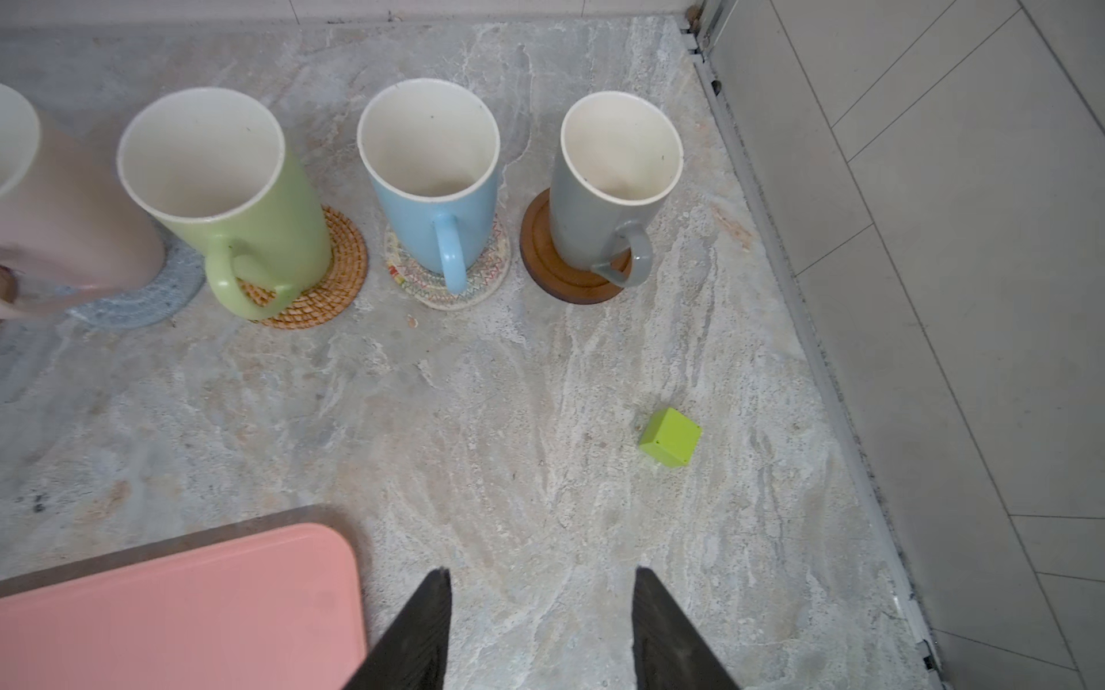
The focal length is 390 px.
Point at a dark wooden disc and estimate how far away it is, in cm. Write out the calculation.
Position in the image: (549, 273)
Endpoints: (525, 213), (591, 303)
Span in the image = sqrt((591 - 525)**2 + (303 - 213)**2) = 112 px
Real span ~ 9.5 cm
Distance = focal length * real span / span in the image = 390 * 9.5 / 112 = 33.1 cm
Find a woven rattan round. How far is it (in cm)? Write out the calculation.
Position in the image: (336, 279)
Endpoints: (296, 329), (354, 225)
Span in the image = sqrt((354 - 296)**2 + (329 - 225)**2) = 119 px
Real span ~ 9.2 cm
Distance = focal length * real span / span in the image = 390 * 9.2 / 119 = 30.2 cm
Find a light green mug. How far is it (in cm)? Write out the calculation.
Position in the image: (256, 214)
Endpoints: (180, 238), (289, 146)
Span in the image = sqrt((289 - 180)**2 + (238 - 146)**2) = 143 px
Real span ~ 7.5 cm
Distance = focal length * real span / span in the image = 390 * 7.5 / 143 = 20.5 cm
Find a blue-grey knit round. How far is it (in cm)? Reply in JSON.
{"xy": [132, 303], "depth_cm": 28.8}
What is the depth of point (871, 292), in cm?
35.8
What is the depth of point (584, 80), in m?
0.40
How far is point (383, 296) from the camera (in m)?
0.32
